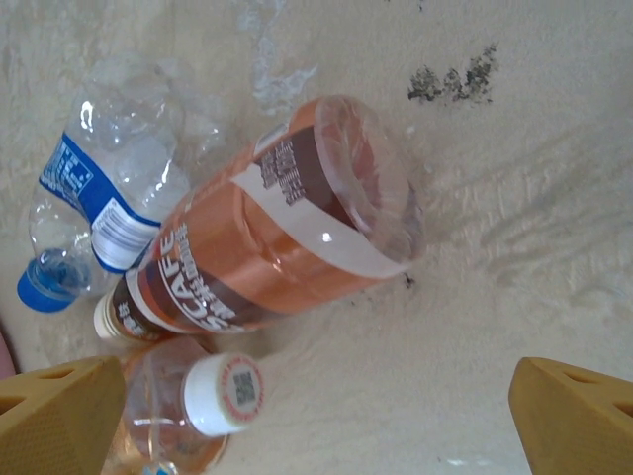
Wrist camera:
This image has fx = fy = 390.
### How far does the camera sit from the surface at (584, 389)?
(A) 3.9cm
(B) 13.8cm
(C) 2.0cm
(D) 7.3cm
D

### In the actual world, the surface at (587, 25) is how far from the surface at (584, 389)?
(A) 5.7cm
(B) 11.0cm
B

### Need depth of the surface at (408, 186) from the camera.
(A) 35.6cm
(B) 59.5cm
(C) 21.3cm
(D) 12.7cm
D

